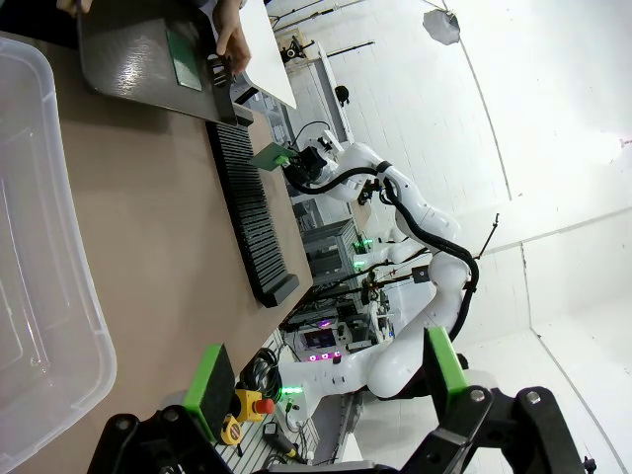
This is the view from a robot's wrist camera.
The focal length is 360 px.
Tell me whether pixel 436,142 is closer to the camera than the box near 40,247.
no

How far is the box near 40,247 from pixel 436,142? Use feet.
The 3D distance between the box near 40,247 and pixel 436,142 comes to 13.7 feet.

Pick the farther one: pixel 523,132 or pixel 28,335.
Seen from the camera, of pixel 523,132 and pixel 28,335 the further one is pixel 523,132.

